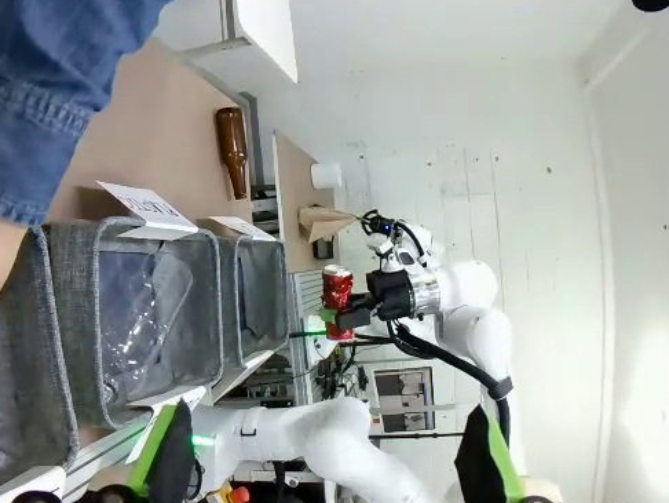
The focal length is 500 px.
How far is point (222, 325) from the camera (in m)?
0.792
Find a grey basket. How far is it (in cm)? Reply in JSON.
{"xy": [192, 353], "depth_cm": 74.0}
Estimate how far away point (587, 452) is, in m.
3.089
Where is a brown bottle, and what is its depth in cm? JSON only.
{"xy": [229, 117], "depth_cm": 97.9}
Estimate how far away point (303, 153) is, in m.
2.349
